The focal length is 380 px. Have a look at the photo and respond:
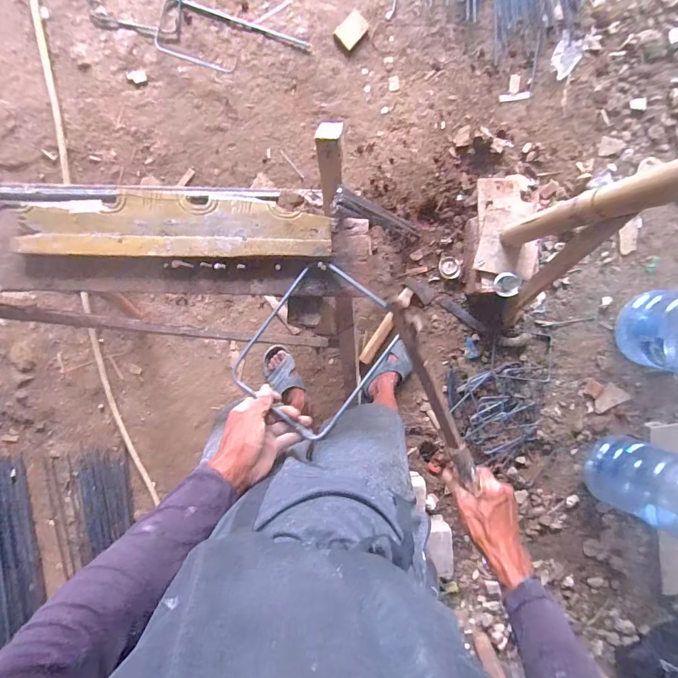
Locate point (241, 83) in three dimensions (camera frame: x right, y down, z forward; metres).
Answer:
(-0.305, -0.803, 1.233)

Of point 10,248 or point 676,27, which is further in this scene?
point 676,27

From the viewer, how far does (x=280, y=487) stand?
452 mm

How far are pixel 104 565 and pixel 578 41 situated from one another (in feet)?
6.22

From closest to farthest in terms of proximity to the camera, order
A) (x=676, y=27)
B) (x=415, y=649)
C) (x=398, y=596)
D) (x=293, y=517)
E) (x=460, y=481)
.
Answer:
(x=415, y=649), (x=398, y=596), (x=293, y=517), (x=460, y=481), (x=676, y=27)

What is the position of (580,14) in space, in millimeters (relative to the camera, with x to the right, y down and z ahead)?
(821, -1098, 1319)

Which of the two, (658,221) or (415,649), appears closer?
(415,649)

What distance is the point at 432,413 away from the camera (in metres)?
1.50

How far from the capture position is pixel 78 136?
127.0 cm

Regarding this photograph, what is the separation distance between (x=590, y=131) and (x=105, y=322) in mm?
1674

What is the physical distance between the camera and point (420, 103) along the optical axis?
1.32 metres

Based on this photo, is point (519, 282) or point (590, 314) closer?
point (519, 282)

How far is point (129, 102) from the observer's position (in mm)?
1262

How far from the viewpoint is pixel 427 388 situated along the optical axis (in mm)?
1491

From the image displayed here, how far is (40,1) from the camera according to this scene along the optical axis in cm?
118.8

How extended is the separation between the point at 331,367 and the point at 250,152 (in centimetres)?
77.0

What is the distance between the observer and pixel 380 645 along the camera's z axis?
227mm

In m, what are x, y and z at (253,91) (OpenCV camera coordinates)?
(-0.268, -0.783, 1.241)

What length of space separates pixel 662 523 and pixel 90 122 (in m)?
2.36

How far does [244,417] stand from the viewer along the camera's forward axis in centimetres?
47.4

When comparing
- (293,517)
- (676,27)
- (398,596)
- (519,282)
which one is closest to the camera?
(398,596)

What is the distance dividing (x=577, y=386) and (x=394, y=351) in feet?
2.55

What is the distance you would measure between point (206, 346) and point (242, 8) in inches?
42.73
